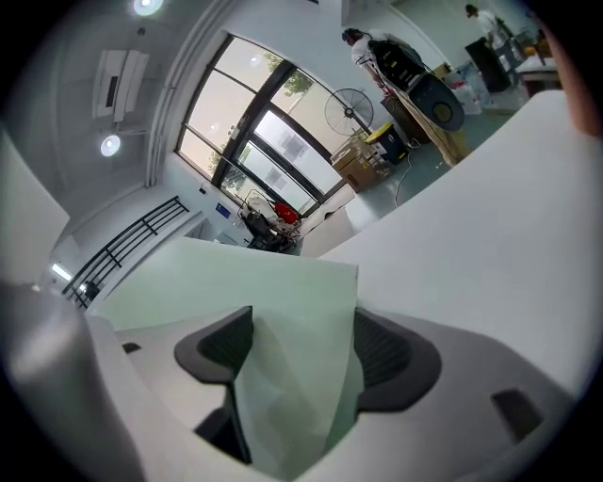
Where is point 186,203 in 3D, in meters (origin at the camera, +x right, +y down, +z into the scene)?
(-3.721, -1.069, 3.789)

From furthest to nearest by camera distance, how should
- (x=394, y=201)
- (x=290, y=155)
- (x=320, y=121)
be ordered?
(x=290, y=155) > (x=320, y=121) > (x=394, y=201)

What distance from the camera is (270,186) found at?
3.375 metres

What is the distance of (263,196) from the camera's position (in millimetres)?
3289

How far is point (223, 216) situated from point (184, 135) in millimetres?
2724

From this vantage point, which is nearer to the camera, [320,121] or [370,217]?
[370,217]

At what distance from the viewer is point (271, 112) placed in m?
2.334

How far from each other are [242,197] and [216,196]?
2.398ft

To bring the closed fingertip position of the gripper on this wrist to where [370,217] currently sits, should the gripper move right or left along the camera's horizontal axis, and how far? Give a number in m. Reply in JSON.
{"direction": "right", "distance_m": 0.825}

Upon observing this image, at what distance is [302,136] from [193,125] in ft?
9.946

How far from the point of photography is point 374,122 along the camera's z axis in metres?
1.888

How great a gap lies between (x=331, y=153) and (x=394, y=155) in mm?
1335

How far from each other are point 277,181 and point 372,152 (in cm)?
217.0

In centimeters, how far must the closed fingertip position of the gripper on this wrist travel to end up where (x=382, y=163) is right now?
247.1

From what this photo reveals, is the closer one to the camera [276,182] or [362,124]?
[362,124]

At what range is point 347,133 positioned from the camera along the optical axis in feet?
7.040

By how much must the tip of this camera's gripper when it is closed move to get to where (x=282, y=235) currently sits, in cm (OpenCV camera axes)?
(-39.6, -7.4, 287.5)

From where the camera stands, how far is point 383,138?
62.76 inches

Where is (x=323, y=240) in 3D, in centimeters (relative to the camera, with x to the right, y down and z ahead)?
(34.3, 5.7, 214.1)

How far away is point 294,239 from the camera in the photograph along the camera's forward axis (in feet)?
10.641

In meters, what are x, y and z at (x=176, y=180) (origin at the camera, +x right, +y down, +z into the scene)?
(-3.830, -1.743, 3.357)

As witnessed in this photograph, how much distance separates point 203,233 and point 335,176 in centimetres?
467.2

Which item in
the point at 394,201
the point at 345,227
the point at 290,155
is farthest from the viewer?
the point at 290,155

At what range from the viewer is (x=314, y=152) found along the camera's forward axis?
8.915 feet

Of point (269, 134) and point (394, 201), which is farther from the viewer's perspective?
point (269, 134)

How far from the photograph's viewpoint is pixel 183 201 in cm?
377.4
